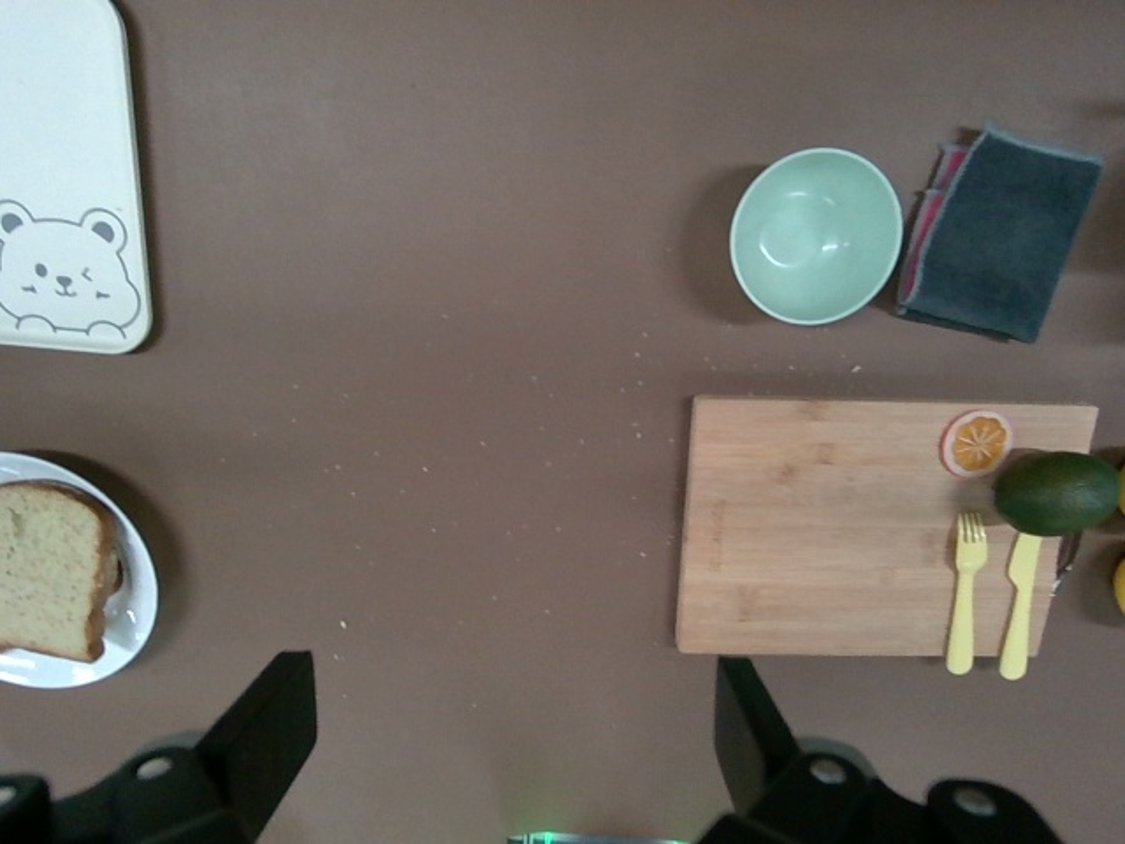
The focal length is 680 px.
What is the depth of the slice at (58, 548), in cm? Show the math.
Real span ~ 14.4 cm
Endpoints: (58, 484), (58, 654)
Span in pixels = 654 - 484 = 170 px
Distance = focal length * real span / span in pixels = 680 * 14.4 / 170 = 57.6 cm
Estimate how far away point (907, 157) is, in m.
0.507
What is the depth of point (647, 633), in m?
0.624
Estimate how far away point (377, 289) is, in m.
0.539
